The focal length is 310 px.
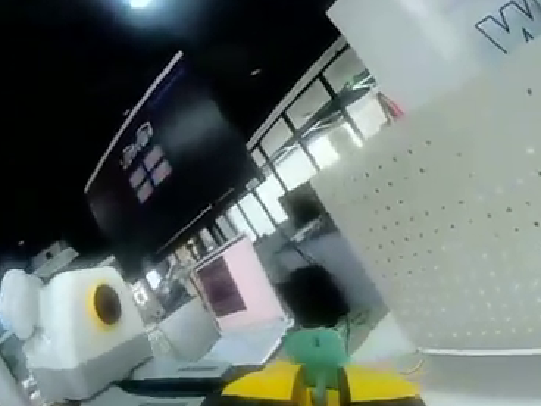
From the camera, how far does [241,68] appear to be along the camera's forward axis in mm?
3397

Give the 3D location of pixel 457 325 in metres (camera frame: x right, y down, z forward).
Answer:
(0.274, 0.183, 0.376)

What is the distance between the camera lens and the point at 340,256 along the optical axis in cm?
252.8

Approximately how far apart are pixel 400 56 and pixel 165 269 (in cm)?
493.5

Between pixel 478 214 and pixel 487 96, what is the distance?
0.133 metres

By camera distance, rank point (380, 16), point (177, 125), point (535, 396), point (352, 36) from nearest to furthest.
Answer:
point (535, 396) → point (177, 125) → point (380, 16) → point (352, 36)

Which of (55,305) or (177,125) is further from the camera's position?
(177,125)

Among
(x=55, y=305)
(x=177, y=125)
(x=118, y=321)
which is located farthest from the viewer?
(x=177, y=125)

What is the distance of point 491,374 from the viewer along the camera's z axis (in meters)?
0.307

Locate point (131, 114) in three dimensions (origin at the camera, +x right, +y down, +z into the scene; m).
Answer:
(-0.361, -0.228, 0.721)

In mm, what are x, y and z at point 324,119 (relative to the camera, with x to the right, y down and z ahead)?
(772, -1239, 4461)

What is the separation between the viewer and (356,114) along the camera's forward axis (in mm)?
3980

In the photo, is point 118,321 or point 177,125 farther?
point 177,125

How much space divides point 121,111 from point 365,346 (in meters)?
3.199

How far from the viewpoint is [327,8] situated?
2809 mm

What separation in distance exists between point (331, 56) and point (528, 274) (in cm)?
406.7

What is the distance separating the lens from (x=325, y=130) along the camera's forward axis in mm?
4516

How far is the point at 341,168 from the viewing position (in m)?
0.426

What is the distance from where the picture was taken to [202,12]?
2239 mm

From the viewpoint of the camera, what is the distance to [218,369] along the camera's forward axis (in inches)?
6.40

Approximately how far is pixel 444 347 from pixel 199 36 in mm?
2914

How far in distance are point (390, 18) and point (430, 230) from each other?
2692mm

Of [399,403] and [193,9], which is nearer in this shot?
[399,403]
